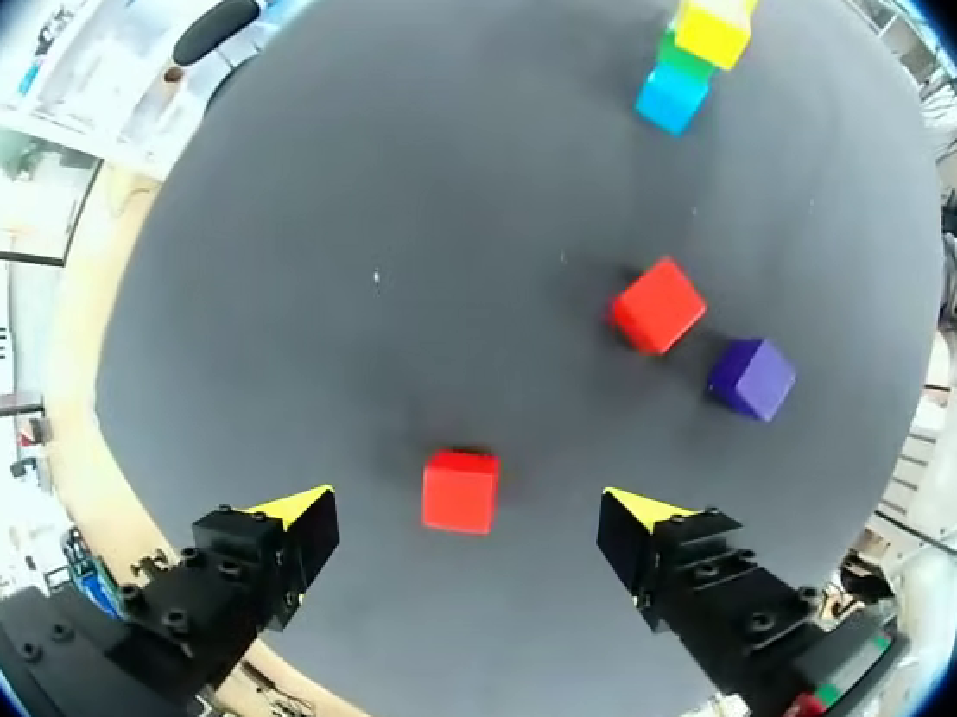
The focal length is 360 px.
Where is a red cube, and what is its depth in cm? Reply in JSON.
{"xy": [458, 481], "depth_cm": 15.2}
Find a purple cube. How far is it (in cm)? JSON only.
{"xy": [750, 377], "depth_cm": 12.7}
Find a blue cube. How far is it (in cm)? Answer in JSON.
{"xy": [669, 97], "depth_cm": 13.1}
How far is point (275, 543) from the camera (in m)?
0.07
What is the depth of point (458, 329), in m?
0.18
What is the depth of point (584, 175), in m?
0.17
